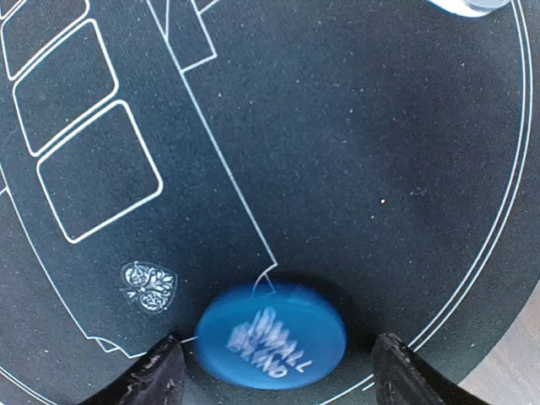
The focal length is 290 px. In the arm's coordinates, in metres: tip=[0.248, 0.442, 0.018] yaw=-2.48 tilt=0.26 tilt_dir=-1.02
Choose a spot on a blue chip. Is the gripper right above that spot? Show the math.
Blue chip: pixel (278, 341)
Where the gripper would land: (278, 354)
Gap right in the picture ~ 0.000 m
Gap up in the picture ~ 0.011 m
Picture right, in the arm's axes = (cos(yaw), sin(yaw)) = (cos(-2.48), sin(-2.48)) = (-0.789, -0.614)
Picture up, in the arm's axes = (-sin(yaw), cos(yaw)) = (0.614, -0.789)
Move = gap right * picture right + gap up * picture up = 0.000 * (-0.789, -0.614) + 0.011 * (0.614, -0.789) = (0.007, -0.009) m
New position = tip + move = (0.248, 0.442) + (0.007, -0.009) = (0.255, 0.433) m
Distance to move = sqrt(0.007**2 + (-0.009)**2) = 0.011 m
Lined up (within 0.02 m)? 0.011 < 0.02, so yes
